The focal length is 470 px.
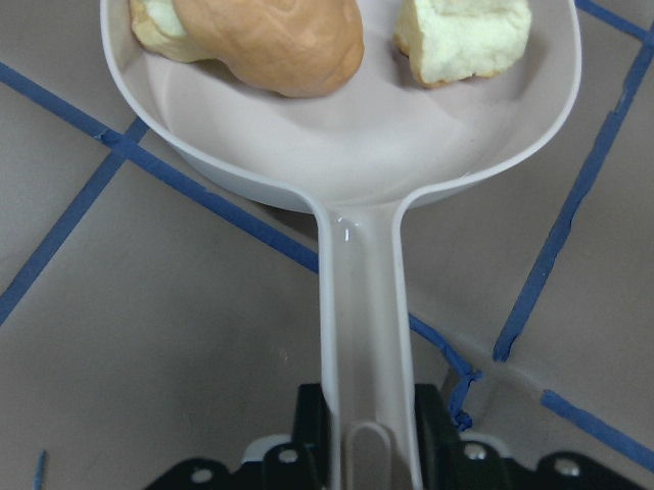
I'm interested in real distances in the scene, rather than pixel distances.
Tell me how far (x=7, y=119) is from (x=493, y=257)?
28.6 centimetres

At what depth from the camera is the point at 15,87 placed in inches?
10.73

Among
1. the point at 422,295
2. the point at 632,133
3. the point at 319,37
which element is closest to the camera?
the point at 319,37

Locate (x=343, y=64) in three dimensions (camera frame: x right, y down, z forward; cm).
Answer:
(0.7, -8.7, 22.7)

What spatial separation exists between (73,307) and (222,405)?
94mm

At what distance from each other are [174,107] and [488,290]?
0.190 m

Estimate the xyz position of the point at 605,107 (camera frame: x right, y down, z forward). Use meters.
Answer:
(0.172, -0.087, 0.295)

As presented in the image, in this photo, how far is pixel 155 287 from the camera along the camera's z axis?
0.253 meters

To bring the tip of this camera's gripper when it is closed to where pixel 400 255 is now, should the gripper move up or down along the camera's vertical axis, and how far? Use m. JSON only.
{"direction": "up", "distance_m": 0.054}

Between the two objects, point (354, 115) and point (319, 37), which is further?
point (354, 115)

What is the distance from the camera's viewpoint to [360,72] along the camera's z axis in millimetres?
250

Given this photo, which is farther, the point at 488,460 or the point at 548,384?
the point at 548,384

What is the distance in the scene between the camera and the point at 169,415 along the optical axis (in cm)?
23.9

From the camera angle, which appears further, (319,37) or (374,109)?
(374,109)

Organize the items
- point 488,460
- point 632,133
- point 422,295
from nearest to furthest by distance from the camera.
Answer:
point 488,460
point 422,295
point 632,133

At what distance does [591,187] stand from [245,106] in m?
0.206

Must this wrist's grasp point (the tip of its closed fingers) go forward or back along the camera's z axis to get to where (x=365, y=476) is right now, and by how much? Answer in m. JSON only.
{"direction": "back", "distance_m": 0.018}

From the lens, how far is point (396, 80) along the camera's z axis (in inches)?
9.82

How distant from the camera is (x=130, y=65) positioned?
0.675ft

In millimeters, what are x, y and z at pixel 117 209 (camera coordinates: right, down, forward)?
(-117, -20, 261)

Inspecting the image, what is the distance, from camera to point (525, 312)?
0.862ft

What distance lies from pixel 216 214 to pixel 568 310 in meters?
0.204

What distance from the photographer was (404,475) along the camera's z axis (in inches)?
5.46

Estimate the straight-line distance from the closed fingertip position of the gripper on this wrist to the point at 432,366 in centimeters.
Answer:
10.2

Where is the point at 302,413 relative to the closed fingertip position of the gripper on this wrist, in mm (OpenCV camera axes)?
(-20, -9, -23)

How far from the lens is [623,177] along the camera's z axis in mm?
285

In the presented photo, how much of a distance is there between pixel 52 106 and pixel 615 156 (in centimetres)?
33.5
